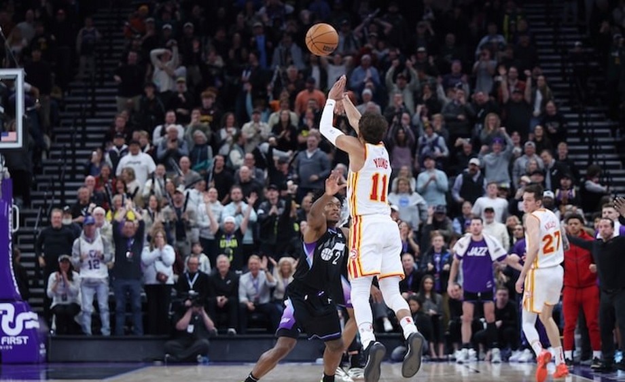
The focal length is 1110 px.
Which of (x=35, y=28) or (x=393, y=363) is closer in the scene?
(x=393, y=363)

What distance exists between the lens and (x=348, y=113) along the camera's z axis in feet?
38.4

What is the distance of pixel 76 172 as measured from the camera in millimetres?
23109

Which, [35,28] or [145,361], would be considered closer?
[145,361]

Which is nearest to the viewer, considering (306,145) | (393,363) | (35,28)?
(393,363)

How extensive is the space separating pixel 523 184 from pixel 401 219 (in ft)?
7.49

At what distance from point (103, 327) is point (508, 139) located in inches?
331

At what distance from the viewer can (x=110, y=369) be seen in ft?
54.1

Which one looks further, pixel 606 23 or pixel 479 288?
pixel 606 23

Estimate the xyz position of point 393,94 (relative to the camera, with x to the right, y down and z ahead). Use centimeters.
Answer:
(163, -196, 2258)

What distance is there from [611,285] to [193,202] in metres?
7.41

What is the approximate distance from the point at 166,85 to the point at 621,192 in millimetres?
9657

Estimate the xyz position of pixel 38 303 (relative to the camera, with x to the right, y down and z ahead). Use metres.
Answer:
(-4.90, 2.01, 19.91)

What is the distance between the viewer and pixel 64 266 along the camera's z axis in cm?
1838

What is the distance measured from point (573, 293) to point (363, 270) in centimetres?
662

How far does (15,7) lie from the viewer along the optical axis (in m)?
26.5

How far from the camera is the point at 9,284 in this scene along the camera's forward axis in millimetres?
17219

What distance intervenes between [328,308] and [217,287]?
6855 millimetres

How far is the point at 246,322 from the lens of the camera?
18531mm

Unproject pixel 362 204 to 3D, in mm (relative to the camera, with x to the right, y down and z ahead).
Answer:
(498, 139, 11086)

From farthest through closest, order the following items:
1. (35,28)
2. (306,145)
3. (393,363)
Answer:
(35,28) > (306,145) > (393,363)

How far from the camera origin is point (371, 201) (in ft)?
36.4

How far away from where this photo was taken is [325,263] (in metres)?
11.6
